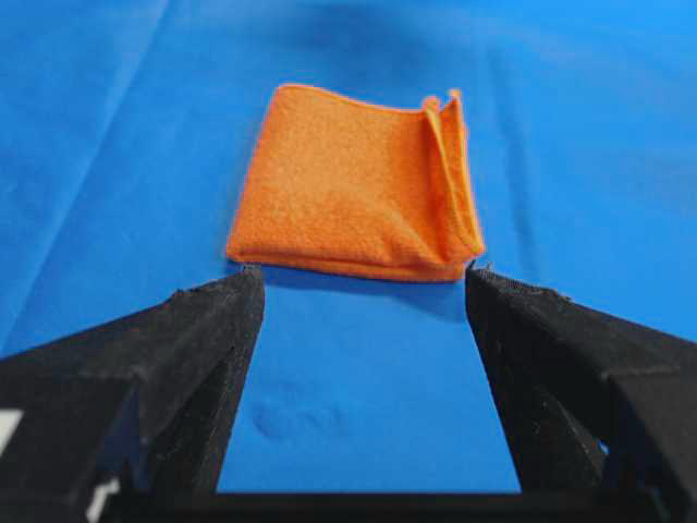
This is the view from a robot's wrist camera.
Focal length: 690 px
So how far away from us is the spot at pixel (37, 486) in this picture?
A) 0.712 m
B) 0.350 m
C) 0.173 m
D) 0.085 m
D)

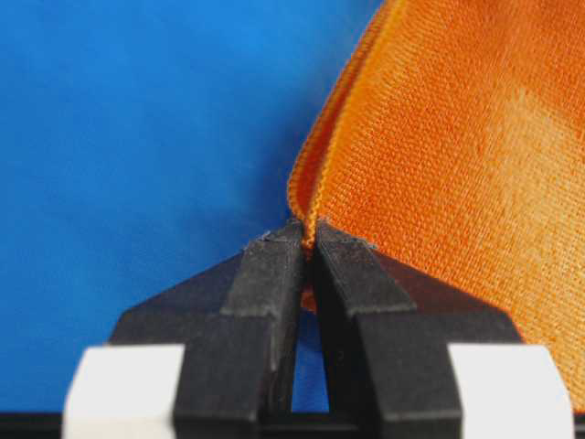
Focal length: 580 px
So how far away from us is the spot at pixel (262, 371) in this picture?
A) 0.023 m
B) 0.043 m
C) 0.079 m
C)

